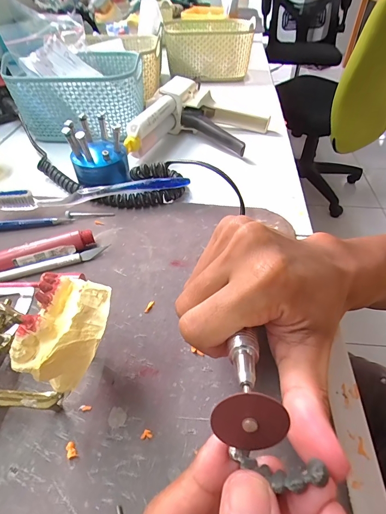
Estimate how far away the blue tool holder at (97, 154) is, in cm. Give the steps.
Opposite edges: (83, 112), (103, 185)
True span ≈ 8.1 cm
Apparent span = √((103 − 83)² + (185 − 112)²) = 76 px
Focal length ≈ 310 px
Depth = focal length × true span ÷ apparent span = 310 × 8.1 ÷ 76 = 33.0 cm
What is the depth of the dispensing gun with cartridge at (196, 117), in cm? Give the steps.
Opposite edges: (127, 124), (269, 123)
True span ≈ 18.4 cm
Apparent span = √((269 − 127)² + (124 − 123)²) = 142 px
Depth = focal length × true span ÷ apparent span = 310 × 18.4 ÷ 142 = 40.2 cm
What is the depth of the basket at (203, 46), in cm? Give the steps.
Opposite edges: (163, 42), (253, 42)
True span ≈ 18.4 cm
Apparent span = 253 − 163 = 90 px
Depth = focal length × true span ÷ apparent span = 310 × 18.4 ÷ 90 = 63.4 cm
